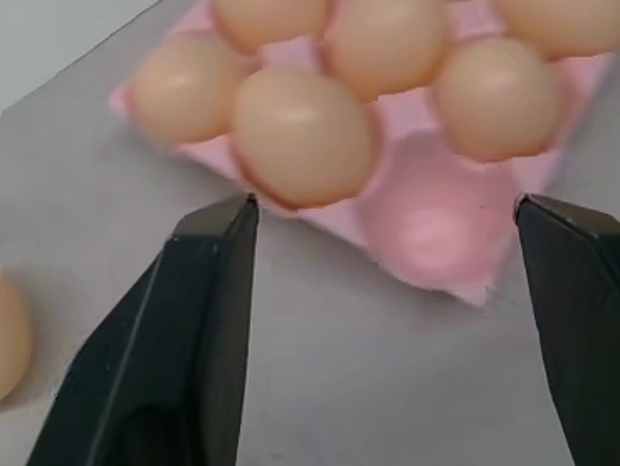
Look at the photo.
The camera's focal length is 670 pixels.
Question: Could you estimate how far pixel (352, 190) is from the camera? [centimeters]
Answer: 19.1 cm

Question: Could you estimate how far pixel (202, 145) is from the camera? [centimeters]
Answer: 19.9 cm

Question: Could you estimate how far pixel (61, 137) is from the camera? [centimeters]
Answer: 23.5 cm

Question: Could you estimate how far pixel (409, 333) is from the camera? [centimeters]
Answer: 19.1 cm

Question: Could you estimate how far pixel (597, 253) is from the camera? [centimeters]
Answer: 7.6 cm

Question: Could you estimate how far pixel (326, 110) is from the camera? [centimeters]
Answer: 18.8 cm

